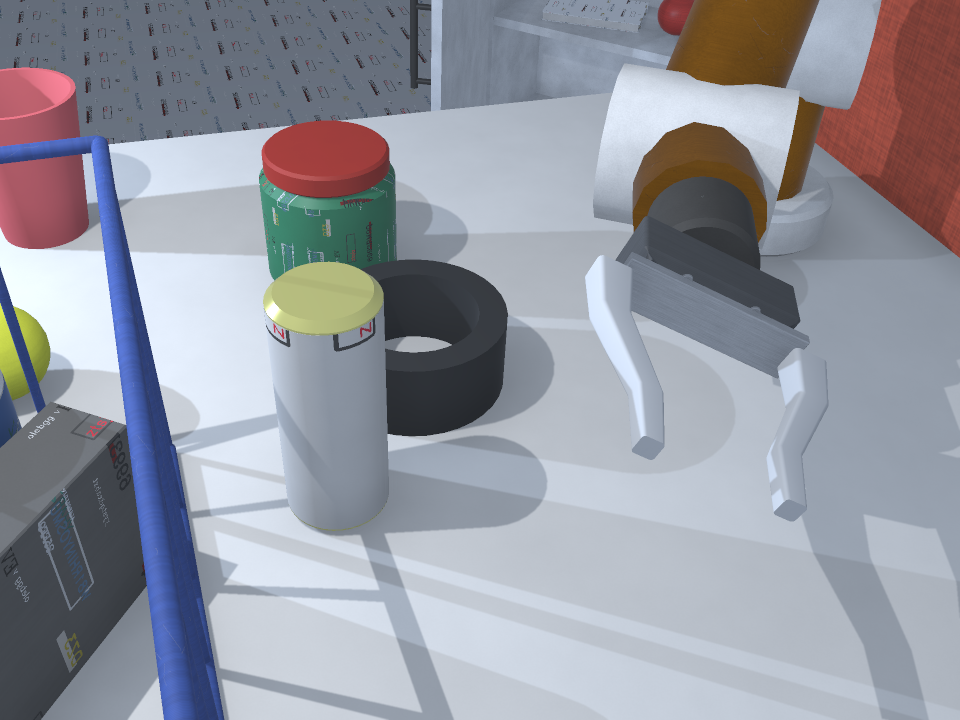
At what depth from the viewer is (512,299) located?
65.8 cm

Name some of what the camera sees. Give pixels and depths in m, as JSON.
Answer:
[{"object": "jar", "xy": [328, 196], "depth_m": 0.594}]

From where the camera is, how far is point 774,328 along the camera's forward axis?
1.373ft

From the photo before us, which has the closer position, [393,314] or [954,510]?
[954,510]

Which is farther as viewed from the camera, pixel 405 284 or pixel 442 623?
pixel 405 284

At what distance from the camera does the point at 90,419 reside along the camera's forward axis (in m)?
0.415

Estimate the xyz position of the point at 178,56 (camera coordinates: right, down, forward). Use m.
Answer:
(-0.822, -0.827, 2.638)

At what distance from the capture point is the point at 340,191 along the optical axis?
0.594 meters

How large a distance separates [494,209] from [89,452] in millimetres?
419

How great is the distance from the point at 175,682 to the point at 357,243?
0.429 metres

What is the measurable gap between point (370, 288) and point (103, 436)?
5.08 inches

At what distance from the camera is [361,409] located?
1.460 ft

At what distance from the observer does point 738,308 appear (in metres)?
0.416

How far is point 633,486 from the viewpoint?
52.7cm

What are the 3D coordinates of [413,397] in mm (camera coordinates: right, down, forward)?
(-37, 21, 532)

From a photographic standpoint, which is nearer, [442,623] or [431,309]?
[442,623]

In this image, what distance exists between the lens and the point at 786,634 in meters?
0.457

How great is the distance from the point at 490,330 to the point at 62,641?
268mm
